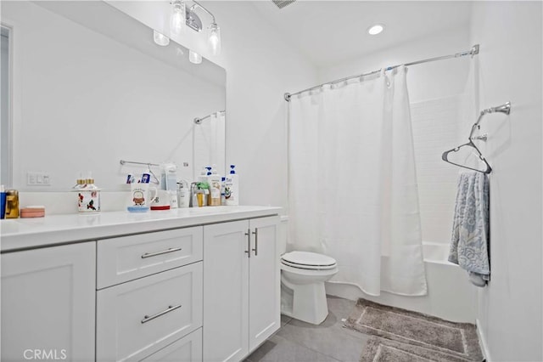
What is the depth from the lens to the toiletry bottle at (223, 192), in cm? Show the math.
Edge pixels: (223, 176), (223, 205)
Physical size parallel to the image plane ≈ 19.7 cm
Size in pixels = 205 - 176 = 29 px
Focal length ≈ 250 px
Depth = focal length * physical size / size in pixels = 250 * 19.7 / 29 = 169.8 cm
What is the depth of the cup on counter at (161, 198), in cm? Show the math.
Edge pixels: (150, 205), (170, 205)
Physical size parallel to the image plane ≈ 10.7 cm
Size in pixels = 170 - 150 = 20 px
Depth = focal length * physical size / size in pixels = 250 * 10.7 / 20 = 133.8 cm
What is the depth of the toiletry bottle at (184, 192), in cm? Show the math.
Edge pixels: (183, 180), (183, 207)
Physical size parallel to the image plane ≈ 16.7 cm
Size in pixels = 207 - 180 = 27 px
Depth = focal length * physical size / size in pixels = 250 * 16.7 / 27 = 154.6 cm
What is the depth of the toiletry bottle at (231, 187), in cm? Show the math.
Edge pixels: (232, 164), (232, 205)
Physical size parallel to the image plane ≈ 28.6 cm
Size in pixels = 205 - 164 = 41 px
Depth = focal length * physical size / size in pixels = 250 * 28.6 / 41 = 174.4 cm
